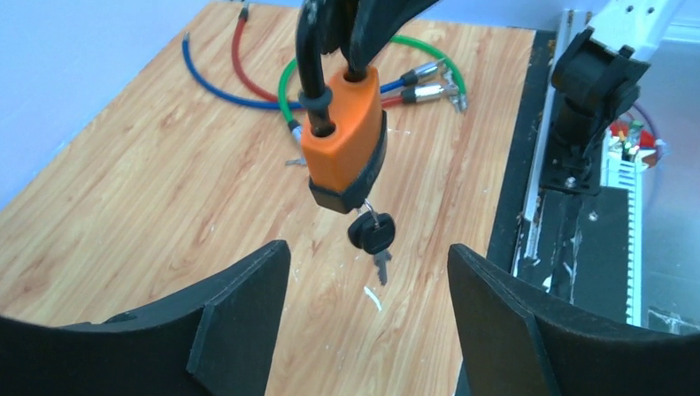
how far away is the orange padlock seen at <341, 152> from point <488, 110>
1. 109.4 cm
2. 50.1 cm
2.
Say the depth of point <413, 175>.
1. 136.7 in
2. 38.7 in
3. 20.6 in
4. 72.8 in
3.
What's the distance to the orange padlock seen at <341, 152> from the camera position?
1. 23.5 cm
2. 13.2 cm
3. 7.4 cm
2.
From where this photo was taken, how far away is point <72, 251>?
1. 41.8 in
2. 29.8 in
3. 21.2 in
3.
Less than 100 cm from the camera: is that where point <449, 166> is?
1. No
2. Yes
2.
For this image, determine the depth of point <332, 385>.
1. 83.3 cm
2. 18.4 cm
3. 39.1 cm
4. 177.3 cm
3.
